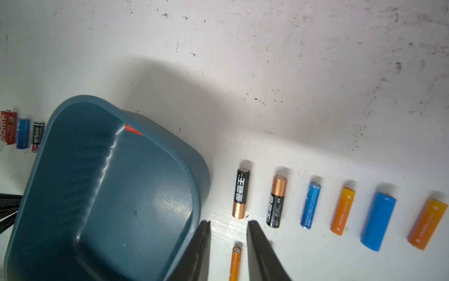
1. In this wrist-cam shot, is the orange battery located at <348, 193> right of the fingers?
Yes.
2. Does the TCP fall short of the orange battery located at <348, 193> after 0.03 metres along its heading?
Yes.
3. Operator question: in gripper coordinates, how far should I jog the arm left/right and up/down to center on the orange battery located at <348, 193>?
0.116 metres to the right, 0.021 metres down.
